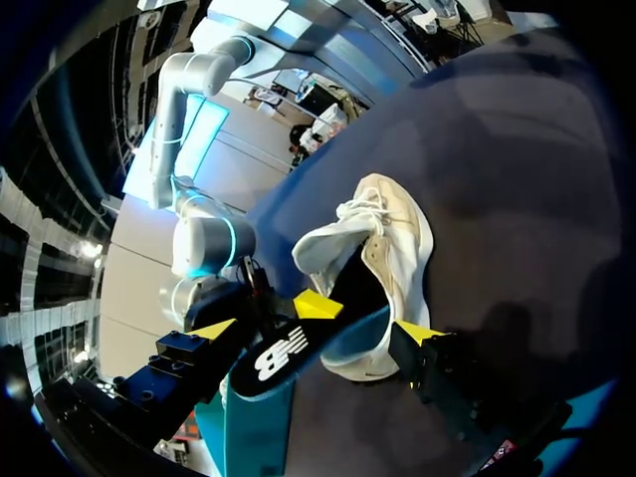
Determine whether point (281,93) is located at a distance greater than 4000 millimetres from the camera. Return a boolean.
False
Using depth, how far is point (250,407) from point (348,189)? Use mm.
Around 482 millimetres.
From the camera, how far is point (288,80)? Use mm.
About 2089 millimetres.
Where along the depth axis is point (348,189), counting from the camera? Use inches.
I'd say 17.3 inches.
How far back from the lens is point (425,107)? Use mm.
325 millimetres from the camera.
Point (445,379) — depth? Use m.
It's about 0.051 metres away.
